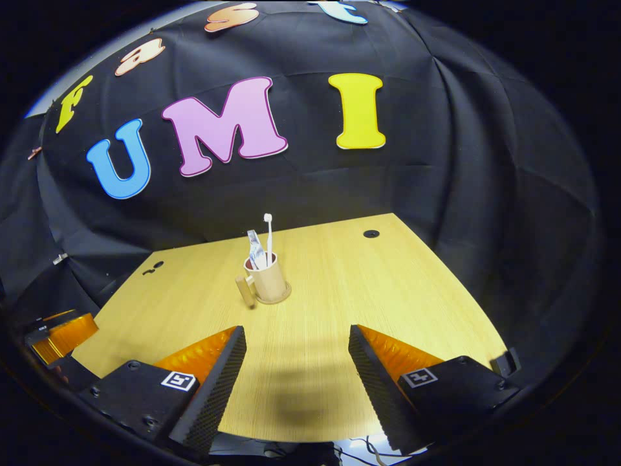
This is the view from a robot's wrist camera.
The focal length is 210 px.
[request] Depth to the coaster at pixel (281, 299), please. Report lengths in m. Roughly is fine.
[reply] I'd say 0.44 metres.
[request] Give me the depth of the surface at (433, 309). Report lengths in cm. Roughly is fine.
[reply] I'd estimate 33 centimetres.
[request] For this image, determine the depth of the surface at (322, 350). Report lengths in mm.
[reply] The camera is 303 millimetres from the surface at (322, 350).
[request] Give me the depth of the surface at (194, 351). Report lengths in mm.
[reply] That's 92 millimetres.
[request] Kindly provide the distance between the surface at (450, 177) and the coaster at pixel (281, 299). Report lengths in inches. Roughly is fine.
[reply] roughly 29 inches
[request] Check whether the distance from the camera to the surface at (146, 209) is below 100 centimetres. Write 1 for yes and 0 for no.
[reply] 1
